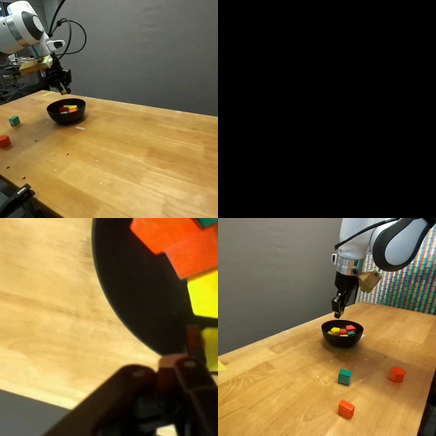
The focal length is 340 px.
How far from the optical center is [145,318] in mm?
247

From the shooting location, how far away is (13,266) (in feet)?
1.08

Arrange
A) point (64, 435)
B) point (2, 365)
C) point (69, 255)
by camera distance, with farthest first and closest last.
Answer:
point (2, 365)
point (69, 255)
point (64, 435)

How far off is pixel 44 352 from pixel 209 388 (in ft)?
0.99

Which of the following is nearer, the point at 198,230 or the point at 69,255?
the point at 198,230

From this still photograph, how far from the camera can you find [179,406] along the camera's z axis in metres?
0.12

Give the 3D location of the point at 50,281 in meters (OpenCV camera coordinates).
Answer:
(-0.052, -0.042, 0.325)

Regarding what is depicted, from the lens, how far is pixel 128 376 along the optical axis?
11.6 centimetres

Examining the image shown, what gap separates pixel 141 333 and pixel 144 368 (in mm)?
121

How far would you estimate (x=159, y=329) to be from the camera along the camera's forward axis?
24.9 cm

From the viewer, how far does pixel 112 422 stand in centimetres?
9.7

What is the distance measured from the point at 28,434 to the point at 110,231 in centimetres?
31.6

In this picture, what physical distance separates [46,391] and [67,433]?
33.7cm

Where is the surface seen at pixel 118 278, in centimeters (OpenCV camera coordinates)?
(0.7, -3.3, 23.3)

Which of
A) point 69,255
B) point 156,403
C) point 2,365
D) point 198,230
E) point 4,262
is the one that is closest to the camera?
point 156,403

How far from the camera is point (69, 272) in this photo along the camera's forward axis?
0.31m

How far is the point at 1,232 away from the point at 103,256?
13.3cm

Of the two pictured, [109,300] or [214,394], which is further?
[109,300]

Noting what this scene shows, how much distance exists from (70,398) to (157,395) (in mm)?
312

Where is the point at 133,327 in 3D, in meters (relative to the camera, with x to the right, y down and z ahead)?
(0.018, 0.000, 0.240)

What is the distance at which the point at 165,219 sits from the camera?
0.20 m

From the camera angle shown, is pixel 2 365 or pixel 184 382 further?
pixel 2 365

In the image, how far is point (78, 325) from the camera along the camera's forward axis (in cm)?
34.5
